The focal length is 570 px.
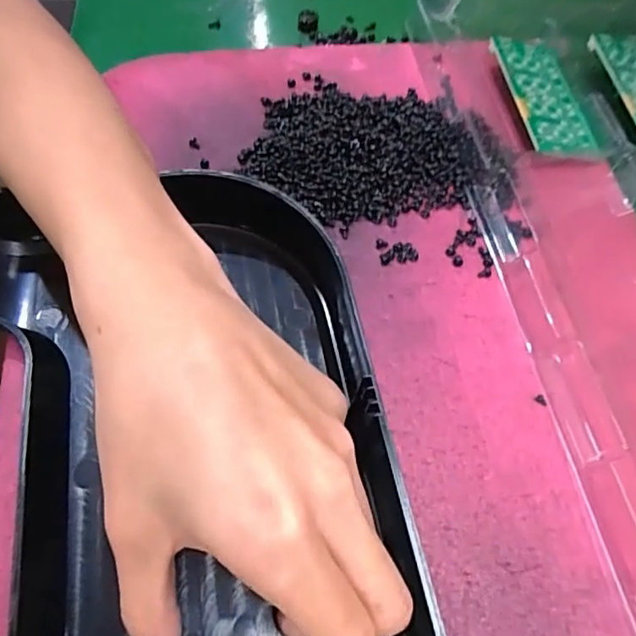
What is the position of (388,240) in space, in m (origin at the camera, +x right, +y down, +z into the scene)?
(0.037, -0.041, 0.306)

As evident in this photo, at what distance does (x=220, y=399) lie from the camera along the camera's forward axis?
0.17 m

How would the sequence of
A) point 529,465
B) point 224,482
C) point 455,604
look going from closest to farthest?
point 224,482, point 455,604, point 529,465

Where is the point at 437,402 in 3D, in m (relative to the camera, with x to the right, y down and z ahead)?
(0.054, 0.038, 0.270)

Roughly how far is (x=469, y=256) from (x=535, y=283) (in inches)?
1.40

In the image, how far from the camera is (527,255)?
311 mm

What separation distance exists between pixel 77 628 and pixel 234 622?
57 millimetres

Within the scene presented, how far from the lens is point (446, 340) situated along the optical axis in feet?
0.94

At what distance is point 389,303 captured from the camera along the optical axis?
0.956ft

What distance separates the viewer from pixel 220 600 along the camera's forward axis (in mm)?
217

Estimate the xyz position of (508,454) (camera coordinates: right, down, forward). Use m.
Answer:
(0.082, 0.058, 0.262)

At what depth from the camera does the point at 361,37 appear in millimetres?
387

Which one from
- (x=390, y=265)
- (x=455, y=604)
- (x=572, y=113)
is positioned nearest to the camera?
(x=455, y=604)

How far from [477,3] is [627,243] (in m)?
0.22

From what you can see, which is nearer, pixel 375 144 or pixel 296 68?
pixel 375 144

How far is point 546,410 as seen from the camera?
0.896ft

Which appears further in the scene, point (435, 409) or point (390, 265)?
point (390, 265)

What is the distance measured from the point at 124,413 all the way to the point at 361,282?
0.510 feet

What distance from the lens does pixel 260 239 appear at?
0.29 m

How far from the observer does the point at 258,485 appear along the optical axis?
0.531 ft

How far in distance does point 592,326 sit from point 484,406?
0.250 feet

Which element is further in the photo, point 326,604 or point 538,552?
point 538,552

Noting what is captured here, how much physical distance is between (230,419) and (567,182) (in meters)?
0.26
